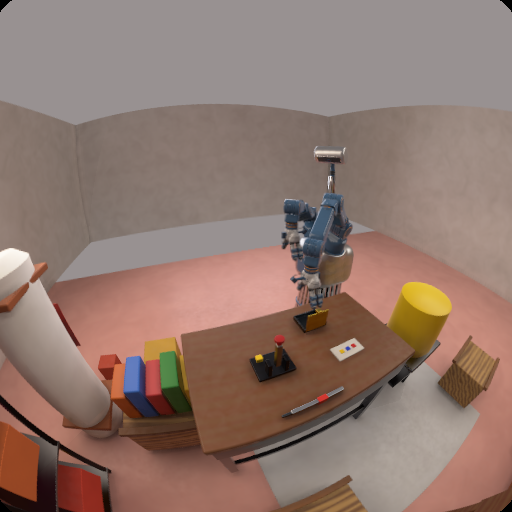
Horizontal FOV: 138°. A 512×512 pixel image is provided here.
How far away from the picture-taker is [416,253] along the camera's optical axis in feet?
12.073

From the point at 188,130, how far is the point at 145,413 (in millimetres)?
5583

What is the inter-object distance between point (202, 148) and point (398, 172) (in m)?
4.847

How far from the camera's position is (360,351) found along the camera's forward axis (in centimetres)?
81.5

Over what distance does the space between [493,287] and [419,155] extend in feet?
10.119

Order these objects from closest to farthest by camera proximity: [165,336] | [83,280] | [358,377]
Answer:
[358,377], [165,336], [83,280]

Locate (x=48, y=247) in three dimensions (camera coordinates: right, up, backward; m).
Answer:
(-3.837, 0.157, -2.611)

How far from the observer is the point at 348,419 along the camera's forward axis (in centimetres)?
110.5

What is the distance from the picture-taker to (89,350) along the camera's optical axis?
159.3 centimetres

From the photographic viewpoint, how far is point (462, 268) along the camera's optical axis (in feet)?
9.154

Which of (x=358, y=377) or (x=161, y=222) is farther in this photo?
(x=161, y=222)

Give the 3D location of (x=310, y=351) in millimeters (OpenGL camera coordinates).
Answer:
(238, -418, -849)

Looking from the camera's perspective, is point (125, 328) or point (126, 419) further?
point (125, 328)

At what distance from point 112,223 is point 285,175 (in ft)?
16.615

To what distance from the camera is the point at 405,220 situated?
4057 millimetres

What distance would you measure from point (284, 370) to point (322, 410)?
22.1cm

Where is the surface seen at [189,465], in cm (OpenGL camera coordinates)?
(-41.8, -131.8, -82.9)

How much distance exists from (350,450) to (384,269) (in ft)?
9.531

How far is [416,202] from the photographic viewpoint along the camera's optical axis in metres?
3.668

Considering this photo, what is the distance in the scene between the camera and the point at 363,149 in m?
4.745

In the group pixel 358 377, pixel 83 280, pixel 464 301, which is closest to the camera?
pixel 358 377

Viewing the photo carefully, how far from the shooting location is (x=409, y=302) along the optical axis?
99.9 cm
